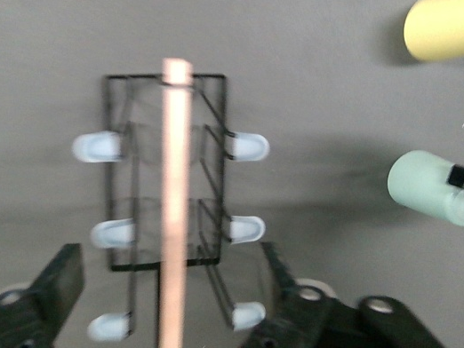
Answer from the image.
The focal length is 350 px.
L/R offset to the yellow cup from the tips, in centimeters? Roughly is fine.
right 27 cm

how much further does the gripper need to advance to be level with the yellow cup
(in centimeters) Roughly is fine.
22 cm

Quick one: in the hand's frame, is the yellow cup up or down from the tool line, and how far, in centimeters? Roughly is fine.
up 17 cm

